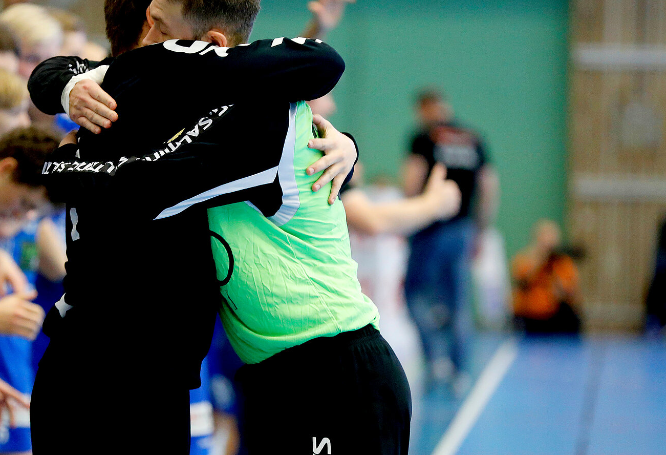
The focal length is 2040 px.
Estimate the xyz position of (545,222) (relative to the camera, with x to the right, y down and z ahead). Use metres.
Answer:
(2.65, -0.06, 25.52)

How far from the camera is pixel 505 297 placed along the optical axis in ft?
86.8

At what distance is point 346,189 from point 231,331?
351 centimetres

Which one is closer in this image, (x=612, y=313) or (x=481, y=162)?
(x=481, y=162)

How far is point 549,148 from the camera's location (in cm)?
2728

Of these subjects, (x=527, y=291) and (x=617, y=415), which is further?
(x=527, y=291)

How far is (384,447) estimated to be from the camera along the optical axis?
3.83m

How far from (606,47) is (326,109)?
2036 centimetres

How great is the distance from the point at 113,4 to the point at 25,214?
1788 millimetres

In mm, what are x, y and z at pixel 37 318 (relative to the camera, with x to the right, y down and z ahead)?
(-765, 236, 5256)

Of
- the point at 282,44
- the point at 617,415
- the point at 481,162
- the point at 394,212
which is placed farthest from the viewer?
the point at 481,162

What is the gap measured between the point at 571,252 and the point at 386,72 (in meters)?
3.95

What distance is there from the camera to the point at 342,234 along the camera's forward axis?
13.3 feet

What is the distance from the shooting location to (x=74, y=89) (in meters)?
3.84

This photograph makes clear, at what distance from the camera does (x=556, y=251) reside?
24.4 metres

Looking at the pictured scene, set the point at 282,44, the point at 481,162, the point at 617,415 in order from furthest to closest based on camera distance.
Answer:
the point at 481,162, the point at 617,415, the point at 282,44

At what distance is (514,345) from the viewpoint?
23.3 metres

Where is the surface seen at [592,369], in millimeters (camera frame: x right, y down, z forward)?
(2480, 1353, 19553)

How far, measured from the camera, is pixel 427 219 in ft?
20.4

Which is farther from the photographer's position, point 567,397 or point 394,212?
point 567,397

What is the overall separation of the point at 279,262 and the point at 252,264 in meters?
0.06

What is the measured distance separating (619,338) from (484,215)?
24.6 ft

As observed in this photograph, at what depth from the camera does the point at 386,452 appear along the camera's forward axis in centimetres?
383
